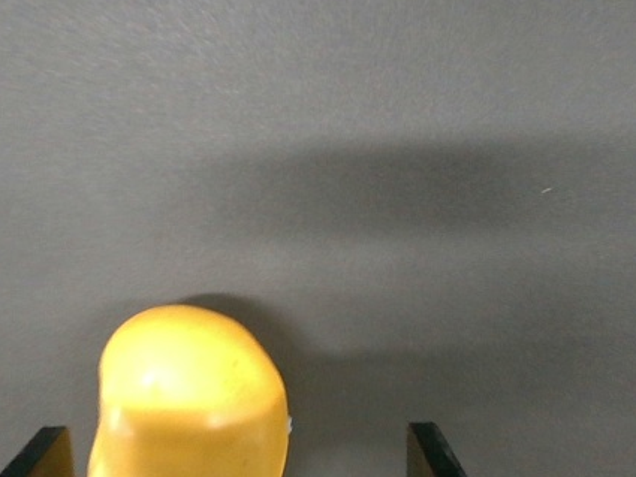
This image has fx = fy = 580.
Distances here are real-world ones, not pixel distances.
Query: I'd like to know the distance between the spot at pixel (x=400, y=184) and the spot at pixel (x=241, y=8).
Result: ~76 mm
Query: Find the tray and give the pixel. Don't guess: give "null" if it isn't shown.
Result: null
Query: What's the depth to the spot at pixel (x=329, y=441)?
Result: ~217 mm
